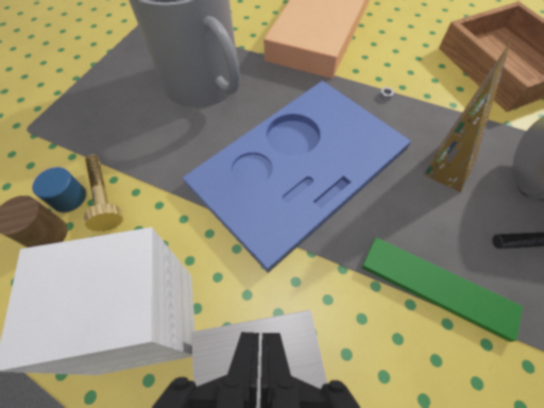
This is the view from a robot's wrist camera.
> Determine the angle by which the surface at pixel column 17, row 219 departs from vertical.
roughly 90°
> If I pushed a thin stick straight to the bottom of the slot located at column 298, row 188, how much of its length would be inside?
roughly 0.4 centimetres
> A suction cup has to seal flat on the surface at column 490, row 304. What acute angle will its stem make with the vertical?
roughly 0°
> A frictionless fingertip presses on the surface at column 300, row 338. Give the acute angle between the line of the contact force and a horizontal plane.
roughly 90°
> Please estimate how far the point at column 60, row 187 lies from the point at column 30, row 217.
roughly 3.6 centimetres
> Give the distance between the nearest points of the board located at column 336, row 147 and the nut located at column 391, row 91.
roughly 3.7 centimetres
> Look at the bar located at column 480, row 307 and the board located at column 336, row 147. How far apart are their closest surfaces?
roughly 3.9 centimetres
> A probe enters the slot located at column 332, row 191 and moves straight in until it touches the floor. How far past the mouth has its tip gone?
roughly 0.7 centimetres
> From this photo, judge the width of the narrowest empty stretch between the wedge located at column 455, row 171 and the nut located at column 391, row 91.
roughly 7.3 centimetres
